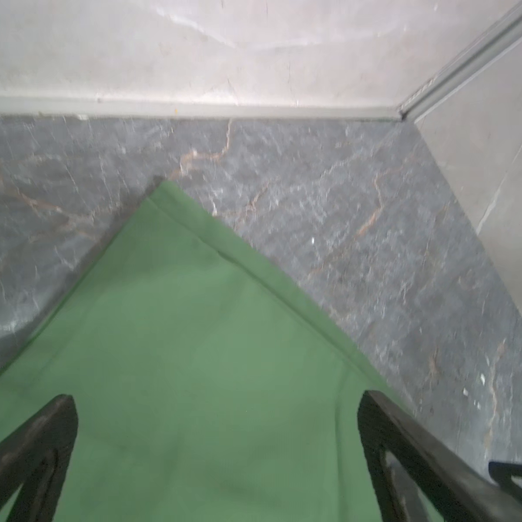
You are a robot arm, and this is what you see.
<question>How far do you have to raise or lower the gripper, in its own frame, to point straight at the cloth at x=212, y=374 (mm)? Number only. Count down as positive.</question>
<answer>103</answer>
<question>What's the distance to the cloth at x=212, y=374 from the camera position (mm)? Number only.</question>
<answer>236</answer>
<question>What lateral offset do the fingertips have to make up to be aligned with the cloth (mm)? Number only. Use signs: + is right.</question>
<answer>-5</answer>
